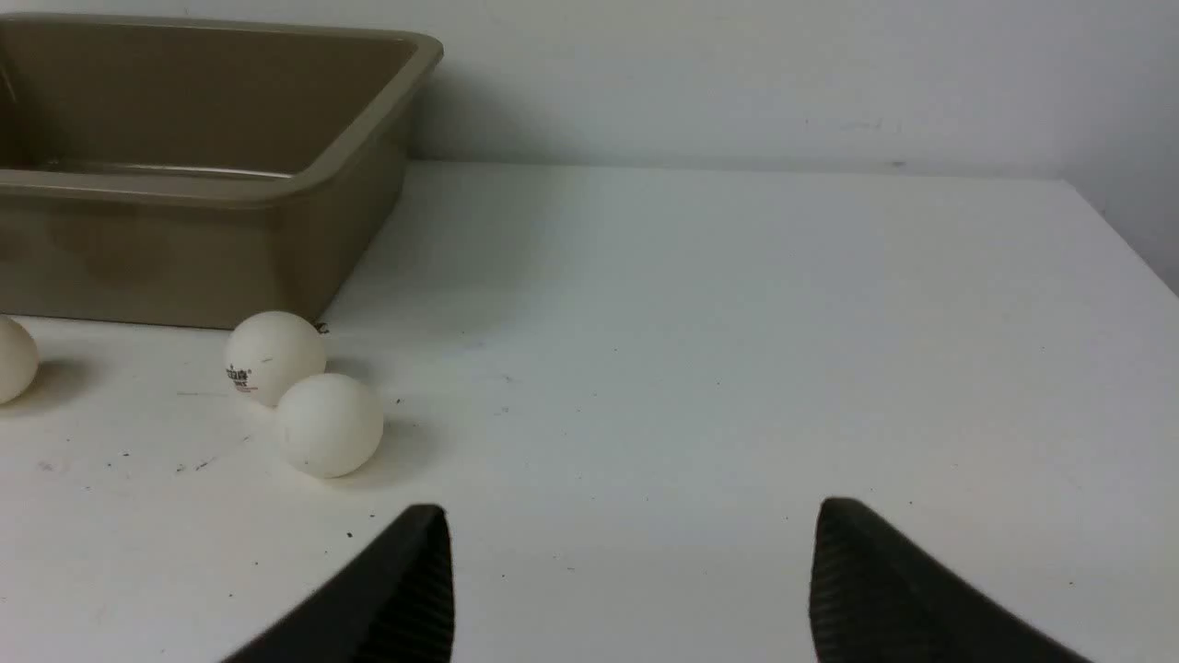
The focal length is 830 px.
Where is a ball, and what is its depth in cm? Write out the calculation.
Position in the image: (276, 353)
Edge pixels: (232, 381), (312, 326)
Size in pixels = sqrt((312 - 232)**2 + (381 - 326)**2) = 97 px
Real size ~ 3.9 cm
Depth = focal length * real size / size in pixels = 830 * 3.9 / 97 = 33.4 cm
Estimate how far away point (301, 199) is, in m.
0.341
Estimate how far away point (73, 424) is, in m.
0.354
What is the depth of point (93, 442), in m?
0.346
